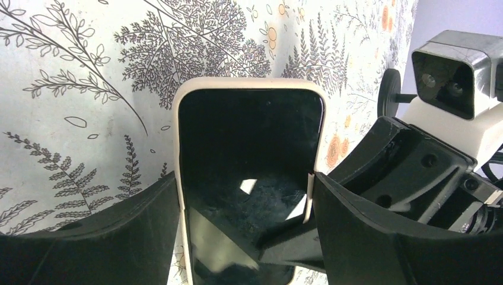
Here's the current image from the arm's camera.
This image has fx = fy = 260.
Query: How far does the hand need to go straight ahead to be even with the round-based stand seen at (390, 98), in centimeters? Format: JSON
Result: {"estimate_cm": 30.3}
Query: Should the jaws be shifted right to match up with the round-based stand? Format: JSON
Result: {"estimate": true}
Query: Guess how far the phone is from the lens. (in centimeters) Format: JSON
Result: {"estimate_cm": 11.9}
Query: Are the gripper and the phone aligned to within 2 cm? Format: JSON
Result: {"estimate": false}
